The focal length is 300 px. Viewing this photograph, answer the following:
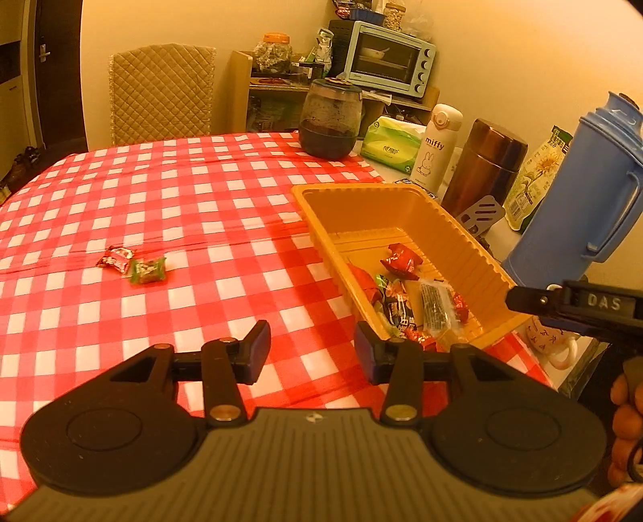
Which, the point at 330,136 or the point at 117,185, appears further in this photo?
the point at 330,136

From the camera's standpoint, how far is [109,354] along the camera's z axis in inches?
8.90

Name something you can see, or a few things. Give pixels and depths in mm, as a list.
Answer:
- yellow tray [474, 257]: 352 mm
- checked tablecloth [181, 193]: 441 mm

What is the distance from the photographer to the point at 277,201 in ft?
1.526

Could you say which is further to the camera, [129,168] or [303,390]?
[129,168]

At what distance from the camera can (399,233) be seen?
456 millimetres

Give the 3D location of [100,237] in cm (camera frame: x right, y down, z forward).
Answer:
(-28.8, -2.2, 33.4)

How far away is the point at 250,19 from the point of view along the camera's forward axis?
103.2 cm

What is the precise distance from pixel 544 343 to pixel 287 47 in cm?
132.6

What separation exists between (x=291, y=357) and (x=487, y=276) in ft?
0.849

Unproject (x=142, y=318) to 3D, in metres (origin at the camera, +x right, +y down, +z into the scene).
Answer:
(-0.173, 0.066, 0.266)

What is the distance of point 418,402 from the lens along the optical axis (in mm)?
63

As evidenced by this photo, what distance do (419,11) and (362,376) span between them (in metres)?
1.539

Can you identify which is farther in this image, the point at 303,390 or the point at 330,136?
the point at 330,136

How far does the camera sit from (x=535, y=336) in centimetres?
30.4

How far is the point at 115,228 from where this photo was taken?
352 mm

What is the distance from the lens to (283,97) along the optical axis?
1.357 metres

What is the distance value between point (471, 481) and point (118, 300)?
33.6 centimetres
